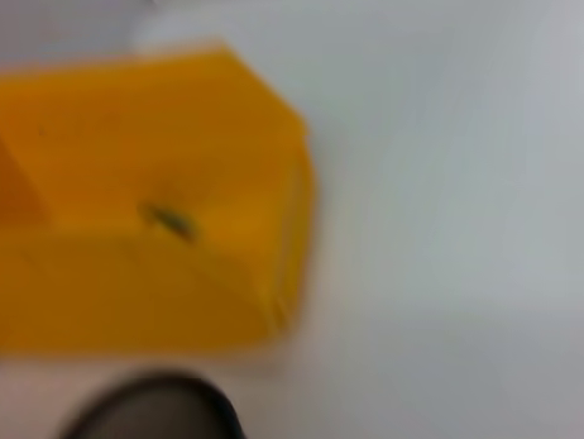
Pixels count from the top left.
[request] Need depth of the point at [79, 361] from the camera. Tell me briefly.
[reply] The point at [79, 361] sits 0.465m from the camera.
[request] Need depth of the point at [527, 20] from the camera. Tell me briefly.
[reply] The point at [527, 20] sits 0.556m from the camera.
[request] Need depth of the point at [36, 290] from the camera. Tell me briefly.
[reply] The point at [36, 290] sits 0.430m from the camera.
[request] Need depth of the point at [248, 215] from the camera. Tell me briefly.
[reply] The point at [248, 215] sits 0.495m from the camera.
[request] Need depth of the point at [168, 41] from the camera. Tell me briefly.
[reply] The point at [168, 41] sits 0.683m from the camera.
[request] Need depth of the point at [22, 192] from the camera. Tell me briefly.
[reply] The point at [22, 192] sits 0.516m from the camera.
